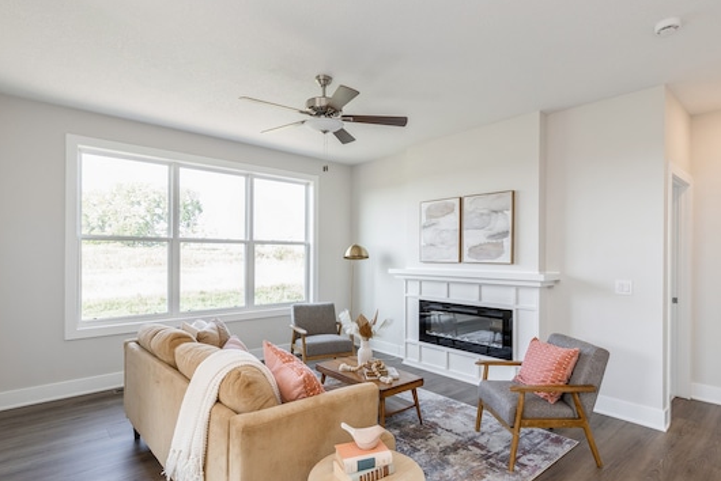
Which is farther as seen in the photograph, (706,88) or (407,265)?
(407,265)

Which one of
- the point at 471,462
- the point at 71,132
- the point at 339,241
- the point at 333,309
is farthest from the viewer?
the point at 339,241

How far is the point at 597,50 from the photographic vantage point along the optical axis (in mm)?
2654

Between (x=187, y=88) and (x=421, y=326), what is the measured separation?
3556 mm

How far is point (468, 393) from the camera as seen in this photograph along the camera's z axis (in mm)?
3892

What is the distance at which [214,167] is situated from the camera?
4.97 metres

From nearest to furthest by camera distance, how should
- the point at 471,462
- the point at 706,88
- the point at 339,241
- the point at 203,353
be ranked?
the point at 203,353 < the point at 471,462 < the point at 706,88 < the point at 339,241

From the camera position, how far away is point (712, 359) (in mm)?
3552

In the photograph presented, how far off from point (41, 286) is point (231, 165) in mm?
2305

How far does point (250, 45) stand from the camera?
2720 mm

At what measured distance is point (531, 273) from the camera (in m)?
3.73

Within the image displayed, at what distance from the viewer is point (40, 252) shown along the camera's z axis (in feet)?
12.6

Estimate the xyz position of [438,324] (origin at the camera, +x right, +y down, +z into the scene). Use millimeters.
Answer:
(958, 1022, 4681)

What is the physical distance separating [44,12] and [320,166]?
12.3ft

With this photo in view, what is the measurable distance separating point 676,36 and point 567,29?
726 millimetres

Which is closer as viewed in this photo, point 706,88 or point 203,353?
point 203,353

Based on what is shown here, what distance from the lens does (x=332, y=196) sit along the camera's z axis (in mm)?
6116

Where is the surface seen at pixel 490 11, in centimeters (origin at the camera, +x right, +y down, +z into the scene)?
(75, -131, 225)

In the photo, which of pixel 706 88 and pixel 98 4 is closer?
pixel 98 4

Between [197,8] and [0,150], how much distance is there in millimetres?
2701

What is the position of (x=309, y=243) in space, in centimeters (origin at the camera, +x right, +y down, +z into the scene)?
(-75, 6, 590)

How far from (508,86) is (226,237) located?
3698 mm

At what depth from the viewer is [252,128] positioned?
4497 mm
